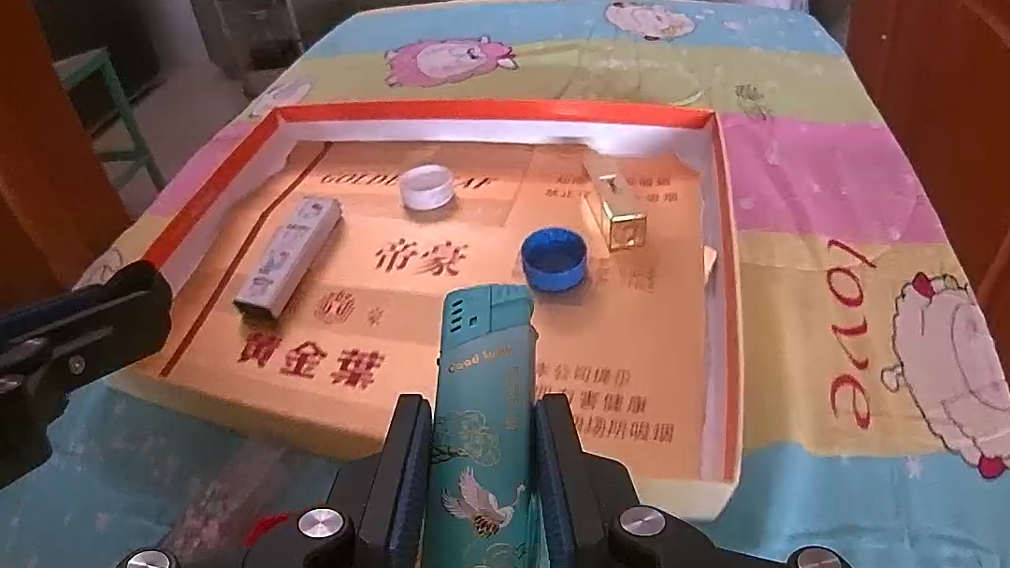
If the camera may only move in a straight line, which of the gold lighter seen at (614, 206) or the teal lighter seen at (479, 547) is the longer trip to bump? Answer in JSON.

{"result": "the gold lighter"}

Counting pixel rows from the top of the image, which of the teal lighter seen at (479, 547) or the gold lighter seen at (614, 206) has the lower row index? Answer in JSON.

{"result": "the gold lighter"}

